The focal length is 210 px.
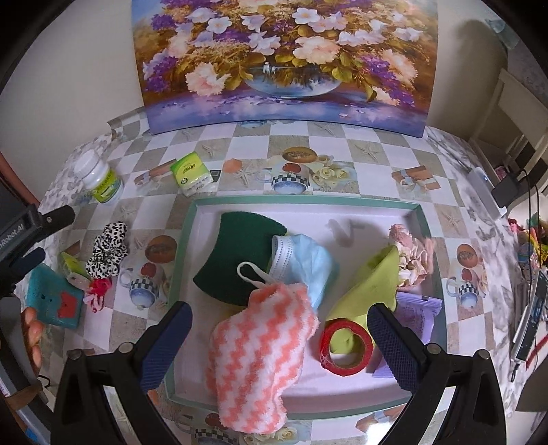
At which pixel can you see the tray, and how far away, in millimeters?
[178, 260], 212 millimeters

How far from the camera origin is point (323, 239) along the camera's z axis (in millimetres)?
243

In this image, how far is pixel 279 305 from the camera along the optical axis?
5.61 inches

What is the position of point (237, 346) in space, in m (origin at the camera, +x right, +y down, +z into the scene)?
(-0.030, 0.078, 0.140)

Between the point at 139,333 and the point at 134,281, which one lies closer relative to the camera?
the point at 139,333

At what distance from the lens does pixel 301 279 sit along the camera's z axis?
0.190 metres

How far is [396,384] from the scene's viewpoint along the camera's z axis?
165mm

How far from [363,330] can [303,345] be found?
0.074m

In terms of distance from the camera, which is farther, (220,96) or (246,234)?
(220,96)

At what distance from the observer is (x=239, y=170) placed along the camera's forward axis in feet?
0.977

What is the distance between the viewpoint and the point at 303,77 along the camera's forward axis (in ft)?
0.935

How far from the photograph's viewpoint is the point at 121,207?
0.286 metres

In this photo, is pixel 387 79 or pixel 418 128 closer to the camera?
pixel 387 79

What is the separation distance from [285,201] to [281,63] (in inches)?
10.25

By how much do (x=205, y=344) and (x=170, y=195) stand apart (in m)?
0.220

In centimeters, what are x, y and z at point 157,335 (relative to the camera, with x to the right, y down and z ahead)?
(-5.0, 3.9, 7.1)

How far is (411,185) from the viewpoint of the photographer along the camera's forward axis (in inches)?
10.97

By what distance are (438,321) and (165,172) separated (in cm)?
44.9
